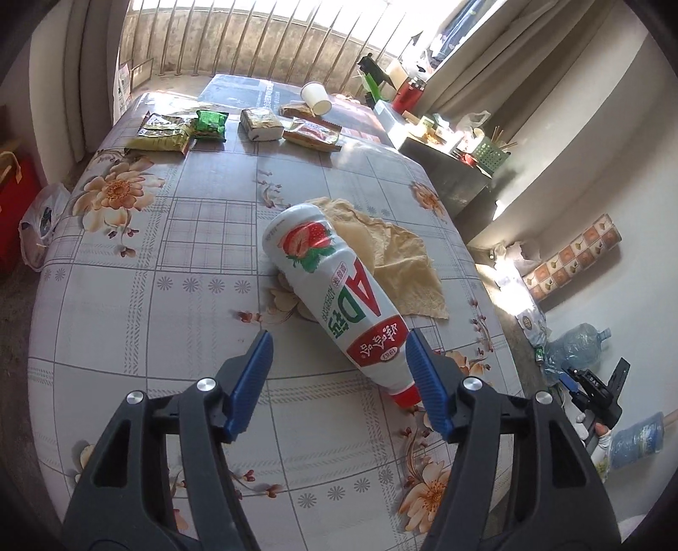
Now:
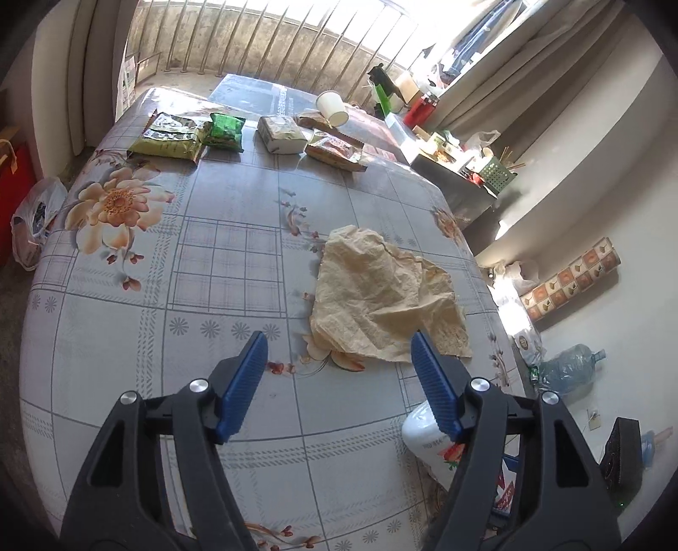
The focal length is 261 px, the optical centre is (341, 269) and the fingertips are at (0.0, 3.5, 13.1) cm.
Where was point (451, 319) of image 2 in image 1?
[425, 281]
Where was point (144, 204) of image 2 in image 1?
[140, 190]
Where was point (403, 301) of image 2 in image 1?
[372, 262]
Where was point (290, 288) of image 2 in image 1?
[262, 251]
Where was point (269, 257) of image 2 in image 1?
[245, 226]
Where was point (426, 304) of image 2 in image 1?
[392, 264]
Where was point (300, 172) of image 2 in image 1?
[279, 156]
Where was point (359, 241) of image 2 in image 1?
[329, 209]
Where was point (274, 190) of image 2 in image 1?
[253, 171]
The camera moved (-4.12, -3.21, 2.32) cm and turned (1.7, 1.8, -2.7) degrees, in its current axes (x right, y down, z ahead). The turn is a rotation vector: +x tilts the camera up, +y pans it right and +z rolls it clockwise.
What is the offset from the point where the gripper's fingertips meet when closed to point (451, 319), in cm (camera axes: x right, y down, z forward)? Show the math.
In image 1: (425, 281)
Lens distortion: too large to triangulate
Depth ≈ 29.3 cm
Right of the camera ≈ 13.5 cm
Down from the camera ≈ 6.1 cm
Offset = (right, down, depth) − fingertips = (13.5, 6.1, 29.3) − (0.0, 3.5, 13.1) = (13.5, 2.6, 16.2) cm
If I closed now, would that point be between the fingertips? no
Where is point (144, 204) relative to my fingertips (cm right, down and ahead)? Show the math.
In image 1: (140, 190)
Lens distortion: too large to triangulate
Depth ≈ 19.7 cm
Right of the camera ≈ -19.3 cm
Down from the camera ≈ -6.3 cm
Offset = (right, down, depth) − fingertips = (-19.3, -6.3, 19.7) − (0.0, 3.5, 13.1) = (-19.3, -9.8, 6.6) cm
If I closed now, would that point be between the fingertips? no
